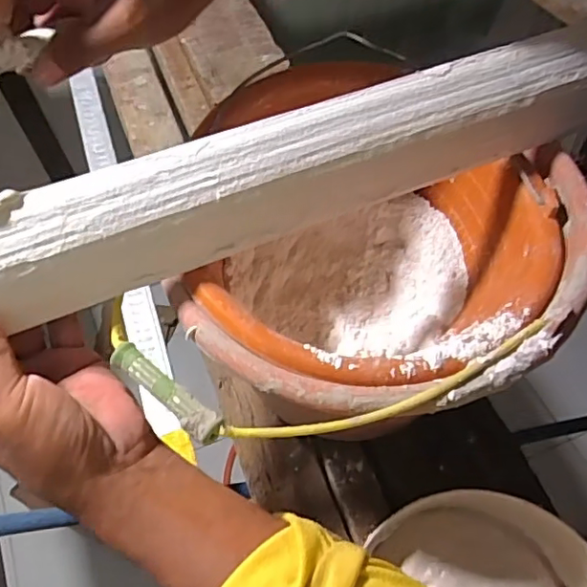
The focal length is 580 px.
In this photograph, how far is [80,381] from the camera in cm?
32.1

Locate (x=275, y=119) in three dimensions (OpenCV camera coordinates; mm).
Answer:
(-11, -99, 341)

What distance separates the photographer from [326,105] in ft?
1.154

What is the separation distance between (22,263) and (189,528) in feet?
0.537

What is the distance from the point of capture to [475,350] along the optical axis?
34.3 cm

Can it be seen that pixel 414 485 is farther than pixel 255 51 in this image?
No

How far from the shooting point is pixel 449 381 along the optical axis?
0.317 meters

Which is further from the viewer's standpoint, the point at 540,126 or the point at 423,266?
the point at 423,266

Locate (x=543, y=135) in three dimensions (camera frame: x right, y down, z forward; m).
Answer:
(0.170, -0.108, 0.422)

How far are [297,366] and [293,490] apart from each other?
0.659 feet

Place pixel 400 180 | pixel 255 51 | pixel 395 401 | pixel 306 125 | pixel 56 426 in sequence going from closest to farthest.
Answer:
pixel 56 426, pixel 395 401, pixel 306 125, pixel 400 180, pixel 255 51

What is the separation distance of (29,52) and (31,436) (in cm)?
22.3

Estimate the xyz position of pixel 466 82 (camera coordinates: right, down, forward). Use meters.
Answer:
(0.106, -0.131, 0.381)

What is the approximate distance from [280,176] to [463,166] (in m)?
0.135

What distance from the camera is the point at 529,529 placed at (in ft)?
1.430

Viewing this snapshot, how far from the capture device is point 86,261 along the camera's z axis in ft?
1.015

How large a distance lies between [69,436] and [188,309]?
100 millimetres

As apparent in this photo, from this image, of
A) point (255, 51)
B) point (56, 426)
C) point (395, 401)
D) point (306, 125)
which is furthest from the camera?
point (255, 51)

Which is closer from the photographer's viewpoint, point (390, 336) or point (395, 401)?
point (395, 401)

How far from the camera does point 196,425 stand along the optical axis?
0.974 ft

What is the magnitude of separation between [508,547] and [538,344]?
0.184 m

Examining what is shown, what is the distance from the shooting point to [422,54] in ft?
4.099

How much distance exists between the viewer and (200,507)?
11.98 inches
